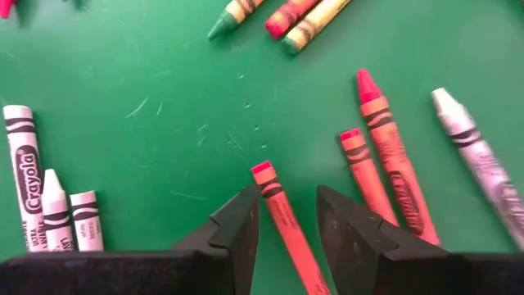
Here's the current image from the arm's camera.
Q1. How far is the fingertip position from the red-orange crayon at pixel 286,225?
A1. 1.3 centimeters

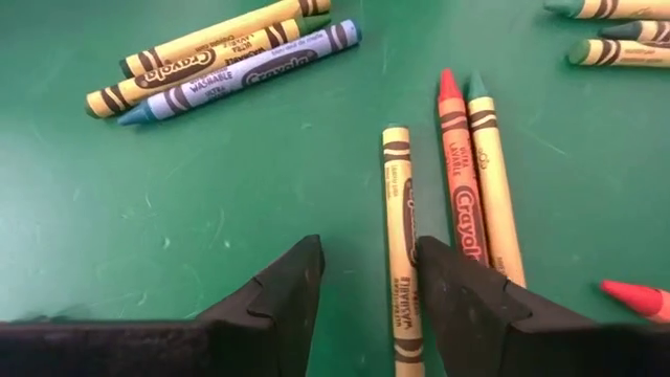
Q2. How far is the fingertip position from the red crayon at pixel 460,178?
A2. 3.7 centimeters

